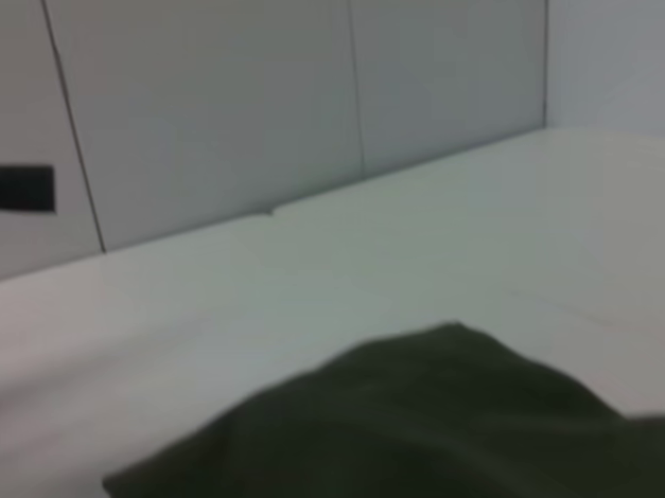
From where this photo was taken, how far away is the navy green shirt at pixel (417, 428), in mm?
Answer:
roughly 335 mm
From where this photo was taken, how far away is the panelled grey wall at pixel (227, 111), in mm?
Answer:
roughly 793 mm
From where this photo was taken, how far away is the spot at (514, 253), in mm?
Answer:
roughly 585 mm
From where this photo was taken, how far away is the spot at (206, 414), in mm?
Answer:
roughly 392 mm
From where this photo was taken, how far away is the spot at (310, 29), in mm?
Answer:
roughly 832 mm
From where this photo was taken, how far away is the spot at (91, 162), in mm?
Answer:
roughly 717 mm
